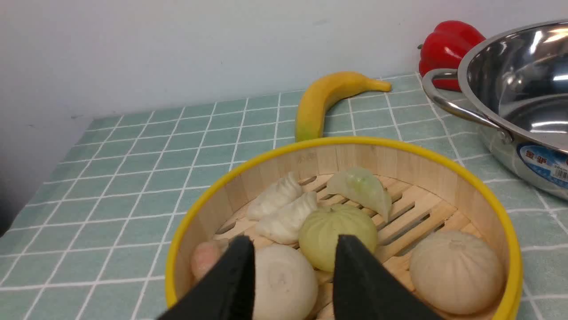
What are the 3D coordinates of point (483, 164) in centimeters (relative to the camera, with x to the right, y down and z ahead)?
(18.8, -0.1, 38.3)

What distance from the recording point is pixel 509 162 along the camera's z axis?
1.131ft

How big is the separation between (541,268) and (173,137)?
417 mm

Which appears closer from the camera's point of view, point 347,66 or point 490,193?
point 490,193

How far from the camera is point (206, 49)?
53.9 cm

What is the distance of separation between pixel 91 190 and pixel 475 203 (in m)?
0.390

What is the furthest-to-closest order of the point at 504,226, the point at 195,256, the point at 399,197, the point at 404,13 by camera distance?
the point at 404,13 → the point at 399,197 → the point at 195,256 → the point at 504,226

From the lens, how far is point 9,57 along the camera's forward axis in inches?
21.61

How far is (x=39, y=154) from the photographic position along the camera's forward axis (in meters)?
0.650

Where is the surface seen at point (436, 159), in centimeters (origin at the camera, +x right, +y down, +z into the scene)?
(12.5, -0.5, 33.2)

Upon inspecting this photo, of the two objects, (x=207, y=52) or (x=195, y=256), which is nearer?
(x=195, y=256)

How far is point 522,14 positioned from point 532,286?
38.7 cm

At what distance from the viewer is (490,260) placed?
0.788 ft

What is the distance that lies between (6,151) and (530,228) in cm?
72.5

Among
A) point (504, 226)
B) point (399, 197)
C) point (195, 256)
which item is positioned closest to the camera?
point (504, 226)

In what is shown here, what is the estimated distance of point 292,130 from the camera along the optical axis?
48.9 centimetres

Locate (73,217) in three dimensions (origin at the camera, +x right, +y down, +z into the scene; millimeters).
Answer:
(-220, 55, 418)

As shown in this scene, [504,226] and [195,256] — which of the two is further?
[195,256]

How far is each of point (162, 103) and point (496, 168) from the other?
444mm

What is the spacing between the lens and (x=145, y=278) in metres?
0.337

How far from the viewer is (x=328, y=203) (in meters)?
0.359

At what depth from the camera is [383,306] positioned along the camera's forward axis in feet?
0.257

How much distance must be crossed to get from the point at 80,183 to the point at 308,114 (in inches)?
10.82
